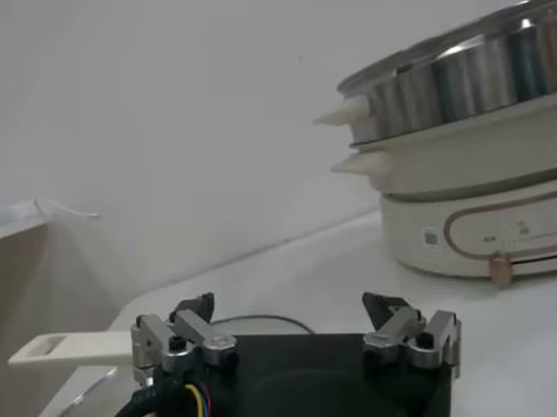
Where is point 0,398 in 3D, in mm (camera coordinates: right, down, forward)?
(-599, 409, 777)

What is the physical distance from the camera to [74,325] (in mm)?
761

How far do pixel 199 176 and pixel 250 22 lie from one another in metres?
0.30

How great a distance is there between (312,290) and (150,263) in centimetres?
39.8

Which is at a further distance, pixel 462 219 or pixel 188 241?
pixel 188 241

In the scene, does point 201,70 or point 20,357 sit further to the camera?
point 201,70

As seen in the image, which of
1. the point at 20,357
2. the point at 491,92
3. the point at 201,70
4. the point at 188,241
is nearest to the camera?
the point at 491,92

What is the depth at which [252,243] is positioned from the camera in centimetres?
75.2

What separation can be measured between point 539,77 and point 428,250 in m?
0.18

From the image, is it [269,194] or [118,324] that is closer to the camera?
[118,324]

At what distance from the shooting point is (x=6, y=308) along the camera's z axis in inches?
29.29

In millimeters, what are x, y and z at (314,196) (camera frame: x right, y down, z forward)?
(71, -24, 744)

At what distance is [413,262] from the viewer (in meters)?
0.41

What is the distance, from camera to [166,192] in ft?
2.37

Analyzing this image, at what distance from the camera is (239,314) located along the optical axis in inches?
19.41

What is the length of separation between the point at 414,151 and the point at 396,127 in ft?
0.09

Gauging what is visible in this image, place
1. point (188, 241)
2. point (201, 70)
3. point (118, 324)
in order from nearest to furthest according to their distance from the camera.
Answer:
1. point (118, 324)
2. point (201, 70)
3. point (188, 241)

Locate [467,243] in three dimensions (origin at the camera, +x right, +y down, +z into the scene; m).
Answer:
(0.173, 0.032, 0.344)

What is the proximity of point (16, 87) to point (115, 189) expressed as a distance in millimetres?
251

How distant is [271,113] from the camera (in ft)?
2.33

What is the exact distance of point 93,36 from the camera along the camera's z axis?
0.66 meters

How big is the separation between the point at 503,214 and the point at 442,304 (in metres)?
0.10

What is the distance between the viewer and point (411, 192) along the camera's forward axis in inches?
14.58
